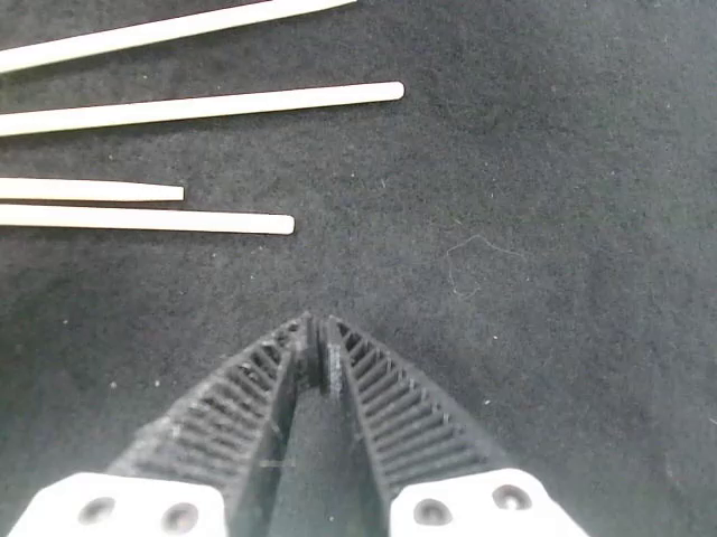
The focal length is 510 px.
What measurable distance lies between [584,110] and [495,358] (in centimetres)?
10.3

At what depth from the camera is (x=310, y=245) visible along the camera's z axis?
0.537 ft

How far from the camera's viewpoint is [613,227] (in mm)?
185

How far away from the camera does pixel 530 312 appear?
172mm

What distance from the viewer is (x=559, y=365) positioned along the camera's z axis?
0.555ft

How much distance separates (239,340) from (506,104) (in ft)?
0.421

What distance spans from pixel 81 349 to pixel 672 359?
0.625 feet

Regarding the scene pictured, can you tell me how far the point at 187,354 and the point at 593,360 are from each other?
131mm

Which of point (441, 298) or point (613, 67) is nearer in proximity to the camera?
point (441, 298)

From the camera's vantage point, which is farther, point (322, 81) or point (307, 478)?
point (322, 81)

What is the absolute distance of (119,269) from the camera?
0.499 feet

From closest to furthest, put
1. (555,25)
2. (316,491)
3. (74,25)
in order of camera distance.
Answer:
(316,491) < (74,25) < (555,25)

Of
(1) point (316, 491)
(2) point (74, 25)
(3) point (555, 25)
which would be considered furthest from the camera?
(3) point (555, 25)

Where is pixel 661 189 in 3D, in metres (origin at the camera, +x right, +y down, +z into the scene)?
(0.116, -0.027, 0.192)

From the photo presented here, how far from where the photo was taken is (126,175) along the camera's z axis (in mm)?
159

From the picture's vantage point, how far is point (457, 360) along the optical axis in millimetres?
163

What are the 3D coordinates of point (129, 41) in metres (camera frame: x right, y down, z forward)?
(-0.073, -0.072, 0.168)

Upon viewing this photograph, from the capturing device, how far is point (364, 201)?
0.170 metres

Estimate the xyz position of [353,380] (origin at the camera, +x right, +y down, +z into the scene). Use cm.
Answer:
(0.0, 2.6, 10.9)

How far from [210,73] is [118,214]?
57 millimetres

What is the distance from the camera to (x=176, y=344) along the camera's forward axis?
15.0 centimetres

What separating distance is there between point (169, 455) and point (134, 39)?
0.140 m

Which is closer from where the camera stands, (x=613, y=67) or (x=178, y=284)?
(x=178, y=284)
